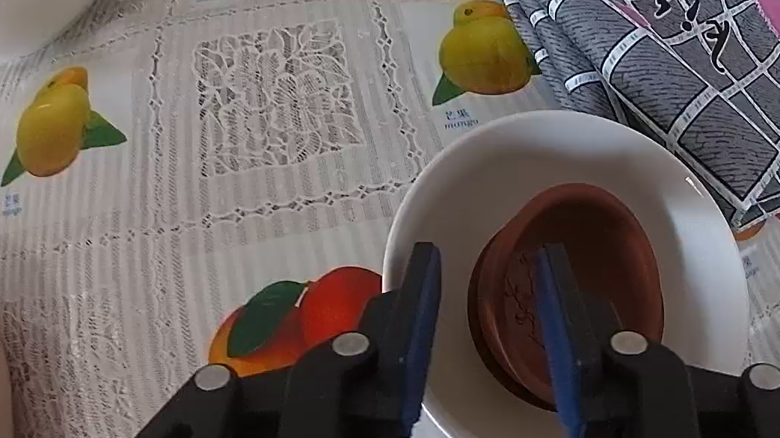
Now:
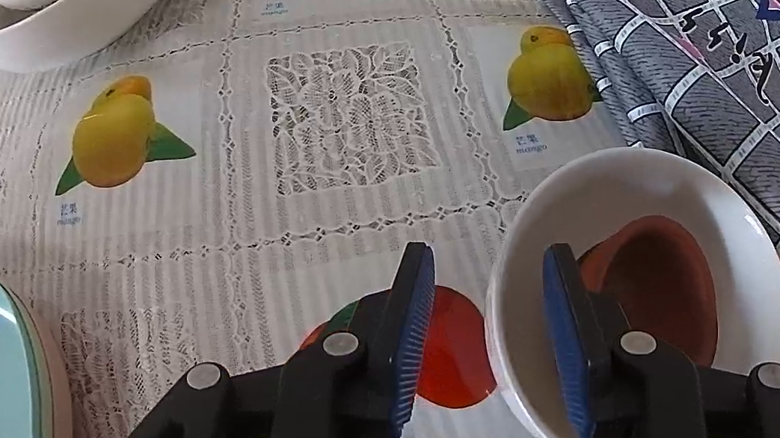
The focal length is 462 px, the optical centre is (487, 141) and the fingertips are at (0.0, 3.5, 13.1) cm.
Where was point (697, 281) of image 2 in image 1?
[635, 254]
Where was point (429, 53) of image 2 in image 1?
[357, 30]
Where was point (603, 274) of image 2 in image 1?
[514, 242]
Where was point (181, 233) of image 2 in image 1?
[110, 219]
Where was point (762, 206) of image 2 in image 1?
[711, 175]
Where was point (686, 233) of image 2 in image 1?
[618, 202]
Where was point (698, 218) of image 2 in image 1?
[635, 187]
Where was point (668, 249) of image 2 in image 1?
[599, 219]
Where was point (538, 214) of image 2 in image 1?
[450, 184]
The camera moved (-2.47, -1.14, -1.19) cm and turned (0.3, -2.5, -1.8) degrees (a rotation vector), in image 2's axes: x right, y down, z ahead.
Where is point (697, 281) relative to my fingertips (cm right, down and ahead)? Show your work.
Same point in image 1: (635, 254)
Lens distortion: too large to triangulate
Estimated depth ~ 15.5 cm
Right of the camera ~ 7.9 cm
Down from the camera ~ 5.2 cm
Offset = (right, down, depth) - fingertips = (7.9, 5.2, 15.5) - (0.0, 3.5, 13.1) = (7.9, 1.7, 2.4) cm
If I closed now, would that point be between the fingertips? no
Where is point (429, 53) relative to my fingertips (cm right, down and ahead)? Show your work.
Same point in image 1: (357, 30)
Lens distortion: too large to triangulate
Estimated depth ~ 25.2 cm
Right of the camera = (x - centre x) * depth / focal length = (429 - 487) * 25.2 / 462 = -3.2 cm
Down from the camera = (y - centre y) * depth / focal length = (53 - 141) * 25.2 / 462 = -4.8 cm
Offset = (right, down, depth) - fingertips = (-3.2, -4.8, 25.2) - (0.0, 3.5, 13.1) = (-3.2, -8.3, 12.1) cm
If I closed now, would that point be between the fingertips? no
